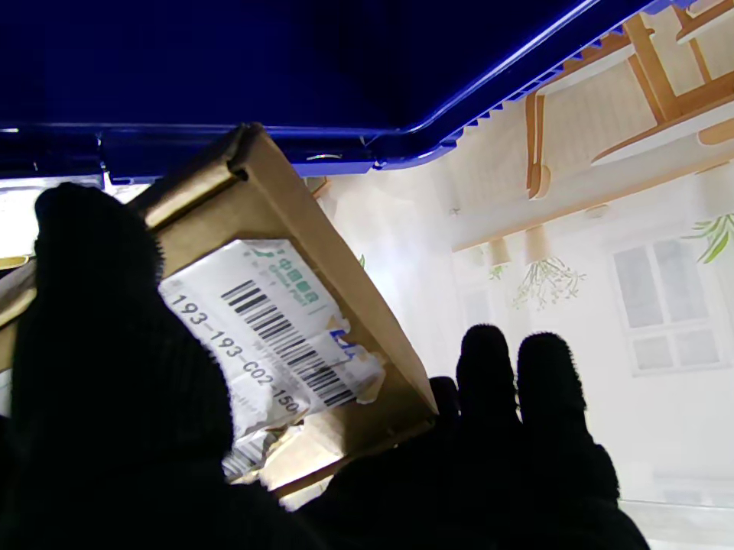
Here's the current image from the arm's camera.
Q1. distance camera the spot at x=722, y=413
Options: 39.7 centimeters | 62.3 centimeters
A1. 39.7 centimeters

Q2. Say whether the spot at x=251, y=87 is located less than 50 centimeters from the camera that shot this.
Options: Yes | No
A2. Yes

Q3. The spot at x=680, y=328 is it farther from camera than the spot at x=263, y=378?
Options: No | Yes
A3. Yes

Q4. how far away is the spot at x=266, y=396 from the camera in this shot
Options: 11.8 centimeters | 24.8 centimeters
A4. 11.8 centimeters

